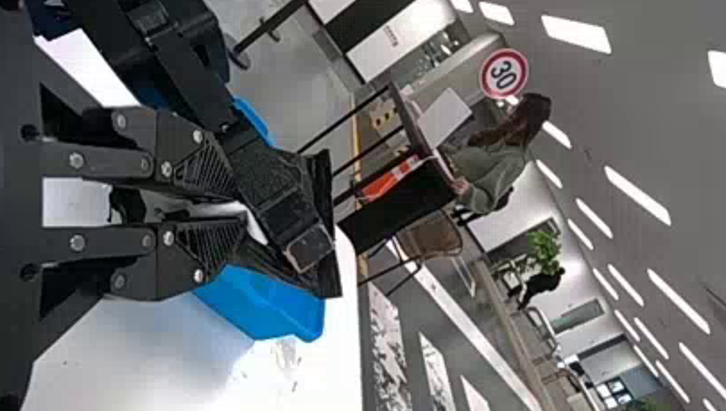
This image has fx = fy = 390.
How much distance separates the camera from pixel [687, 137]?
Maybe 3.38 m.
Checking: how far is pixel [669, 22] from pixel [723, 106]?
Just about 0.73 m.
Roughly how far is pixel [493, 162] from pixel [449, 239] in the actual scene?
The distance is about 0.78 m.
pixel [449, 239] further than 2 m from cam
Yes
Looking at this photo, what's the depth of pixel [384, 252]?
I'd say 3.47 m.
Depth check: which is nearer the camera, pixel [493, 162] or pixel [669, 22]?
Pixel [493, 162] is closer to the camera.
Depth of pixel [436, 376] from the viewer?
About 2.90 m from the camera.
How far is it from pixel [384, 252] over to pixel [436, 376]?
That's roughly 1.09 m.
